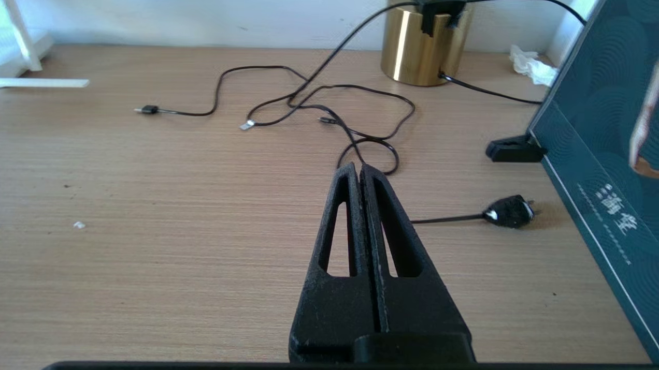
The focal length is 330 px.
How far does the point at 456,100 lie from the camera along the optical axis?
47.6 centimetres

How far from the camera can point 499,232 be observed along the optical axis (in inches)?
12.96

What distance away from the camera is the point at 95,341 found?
253 mm

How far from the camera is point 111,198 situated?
0.350 meters

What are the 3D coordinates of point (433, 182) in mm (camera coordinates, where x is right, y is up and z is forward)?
(114, 3, 371)

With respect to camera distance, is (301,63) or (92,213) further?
(301,63)

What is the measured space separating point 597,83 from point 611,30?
44mm

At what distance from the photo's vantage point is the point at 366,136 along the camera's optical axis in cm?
41.5

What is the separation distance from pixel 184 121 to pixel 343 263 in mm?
290

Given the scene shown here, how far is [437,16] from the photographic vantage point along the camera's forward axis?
1.381ft

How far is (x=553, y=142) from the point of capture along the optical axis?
376mm

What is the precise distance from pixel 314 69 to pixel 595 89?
1.185ft

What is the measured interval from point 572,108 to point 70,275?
0.504 meters

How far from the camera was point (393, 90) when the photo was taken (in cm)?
49.2

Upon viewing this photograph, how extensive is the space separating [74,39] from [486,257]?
716 mm

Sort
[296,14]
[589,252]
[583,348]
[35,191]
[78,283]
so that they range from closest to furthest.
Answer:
[583,348], [78,283], [589,252], [35,191], [296,14]

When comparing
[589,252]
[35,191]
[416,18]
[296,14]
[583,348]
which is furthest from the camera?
[296,14]

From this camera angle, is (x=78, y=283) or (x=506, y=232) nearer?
(x=78, y=283)

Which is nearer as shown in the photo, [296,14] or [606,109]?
[606,109]

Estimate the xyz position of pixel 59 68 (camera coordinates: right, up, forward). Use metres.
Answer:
(-0.421, 0.183, 0.525)

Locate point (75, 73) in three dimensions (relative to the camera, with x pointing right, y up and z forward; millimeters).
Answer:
(-390, 171, 517)

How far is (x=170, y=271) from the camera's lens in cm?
29.3

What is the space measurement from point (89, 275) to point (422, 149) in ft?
1.182
